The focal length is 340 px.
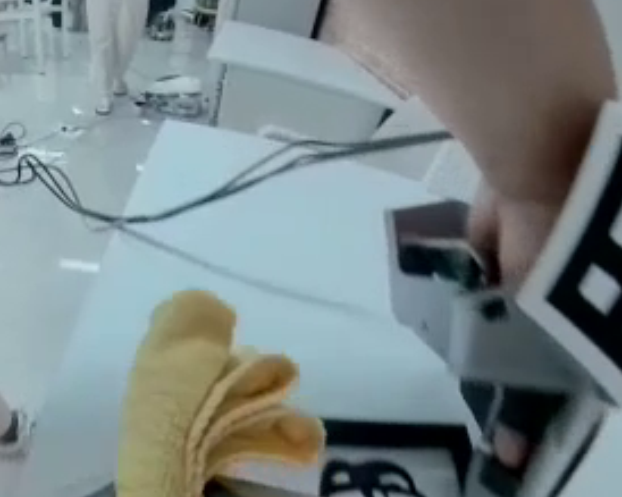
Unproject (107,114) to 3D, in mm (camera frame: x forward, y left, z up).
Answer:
(1888, 1222, 921)

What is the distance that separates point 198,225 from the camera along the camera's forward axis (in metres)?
0.256

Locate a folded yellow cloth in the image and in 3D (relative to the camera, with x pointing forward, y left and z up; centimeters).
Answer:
(166,436), at (8.0, 3.7, -5.3)

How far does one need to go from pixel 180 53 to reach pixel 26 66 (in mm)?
1549

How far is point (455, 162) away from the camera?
48.5 centimetres

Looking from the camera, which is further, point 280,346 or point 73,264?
point 73,264

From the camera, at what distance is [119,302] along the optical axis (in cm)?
17.4

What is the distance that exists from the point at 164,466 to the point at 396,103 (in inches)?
43.83

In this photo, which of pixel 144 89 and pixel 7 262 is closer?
pixel 7 262

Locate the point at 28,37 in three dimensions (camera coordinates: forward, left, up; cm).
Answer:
(224.5, 236.5, 214.6)

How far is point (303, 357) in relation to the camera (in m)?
0.201

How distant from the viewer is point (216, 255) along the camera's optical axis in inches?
9.37

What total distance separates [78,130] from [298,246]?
200.2cm

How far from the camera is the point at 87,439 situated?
0.369 ft

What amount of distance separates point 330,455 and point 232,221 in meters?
0.188

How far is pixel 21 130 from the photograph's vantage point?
4.818 ft

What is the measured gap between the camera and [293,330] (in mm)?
214

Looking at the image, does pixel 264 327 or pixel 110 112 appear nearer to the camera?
pixel 264 327
